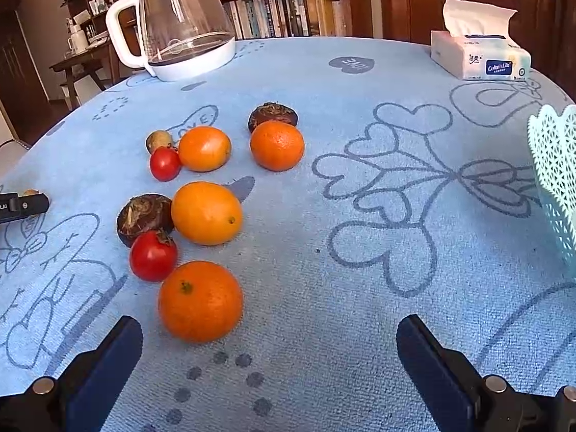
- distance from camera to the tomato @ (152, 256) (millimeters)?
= 163
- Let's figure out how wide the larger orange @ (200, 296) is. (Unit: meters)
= 0.038
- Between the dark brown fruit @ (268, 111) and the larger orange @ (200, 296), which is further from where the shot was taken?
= dark brown fruit
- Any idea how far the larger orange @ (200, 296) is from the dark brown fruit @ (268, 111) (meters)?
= 0.182
